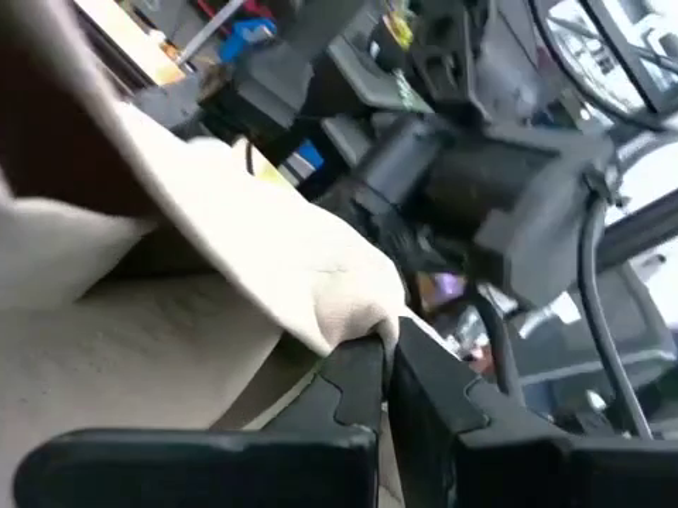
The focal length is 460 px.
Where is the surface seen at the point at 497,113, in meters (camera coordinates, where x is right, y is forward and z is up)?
(0.087, 0.254, 0.077)

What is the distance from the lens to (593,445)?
3.4cm

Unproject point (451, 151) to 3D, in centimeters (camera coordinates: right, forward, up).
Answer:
(5.8, 24.1, 5.3)

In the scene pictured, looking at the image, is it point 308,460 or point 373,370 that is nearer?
point 308,460

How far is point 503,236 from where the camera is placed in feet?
0.646

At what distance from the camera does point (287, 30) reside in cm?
44.1

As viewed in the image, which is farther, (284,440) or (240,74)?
(240,74)

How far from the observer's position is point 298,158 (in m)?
0.841

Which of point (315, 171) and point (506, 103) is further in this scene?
point (315, 171)

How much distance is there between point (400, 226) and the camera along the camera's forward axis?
25.2cm

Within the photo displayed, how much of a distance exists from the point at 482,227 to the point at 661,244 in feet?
1.311

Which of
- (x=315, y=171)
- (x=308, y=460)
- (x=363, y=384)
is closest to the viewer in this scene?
(x=308, y=460)

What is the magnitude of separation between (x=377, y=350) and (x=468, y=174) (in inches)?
6.31

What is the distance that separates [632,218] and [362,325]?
1.668 feet

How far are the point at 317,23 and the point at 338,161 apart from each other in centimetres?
34.1

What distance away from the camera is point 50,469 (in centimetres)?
3.5

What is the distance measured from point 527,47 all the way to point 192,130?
333 millimetres

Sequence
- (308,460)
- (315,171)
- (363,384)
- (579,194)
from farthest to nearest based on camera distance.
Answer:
(315,171) → (579,194) → (363,384) → (308,460)

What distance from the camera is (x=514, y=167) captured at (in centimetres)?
20.9

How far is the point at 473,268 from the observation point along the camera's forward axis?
21.1 cm

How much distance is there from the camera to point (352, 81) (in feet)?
2.456

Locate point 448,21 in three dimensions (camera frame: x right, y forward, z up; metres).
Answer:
(0.059, 0.249, 0.126)

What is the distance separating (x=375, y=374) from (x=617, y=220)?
52.5 centimetres
